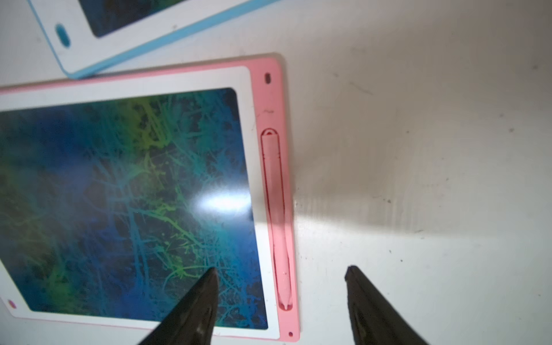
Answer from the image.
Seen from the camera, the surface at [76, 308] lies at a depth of 0.164m.
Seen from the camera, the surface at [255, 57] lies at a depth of 0.097m.
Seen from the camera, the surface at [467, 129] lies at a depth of 0.096m.
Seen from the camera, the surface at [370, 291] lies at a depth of 0.078m.
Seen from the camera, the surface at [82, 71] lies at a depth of 0.106m.
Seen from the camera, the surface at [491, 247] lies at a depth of 0.113m.
